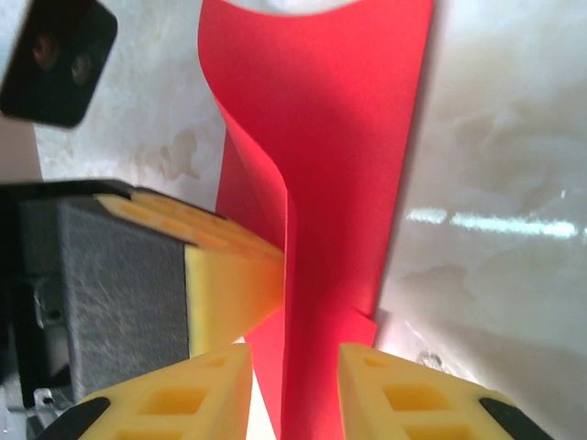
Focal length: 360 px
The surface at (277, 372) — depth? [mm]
about 147 millimetres
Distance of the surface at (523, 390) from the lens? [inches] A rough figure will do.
about 4 inches
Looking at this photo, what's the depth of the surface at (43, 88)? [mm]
about 93 millimetres
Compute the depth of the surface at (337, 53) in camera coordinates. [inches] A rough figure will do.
about 5 inches
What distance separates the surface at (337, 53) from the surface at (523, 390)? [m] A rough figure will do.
about 0.11 metres
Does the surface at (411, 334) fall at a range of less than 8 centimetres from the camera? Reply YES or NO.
NO
